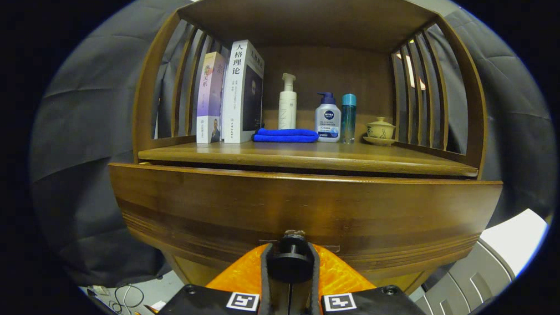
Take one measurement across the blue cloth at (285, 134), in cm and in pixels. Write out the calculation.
Physical span ≈ 13.4 cm
Edge pixels: (254, 134), (318, 136)
Apparent span = √((318 - 254)² + (136 - 134)²) = 64 px
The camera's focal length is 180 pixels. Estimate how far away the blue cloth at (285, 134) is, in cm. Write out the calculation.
Distance from the camera = focal length · physical span / apparent span = 180 · 13.4 / 64 = 37.7 cm
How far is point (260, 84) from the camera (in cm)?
42.0
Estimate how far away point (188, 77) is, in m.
0.306
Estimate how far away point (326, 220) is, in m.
0.157
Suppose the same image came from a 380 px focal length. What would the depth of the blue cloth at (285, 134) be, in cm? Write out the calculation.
Distance from the camera = focal length · physical span / apparent span = 380 · 13.4 / 64 = 79.6 cm
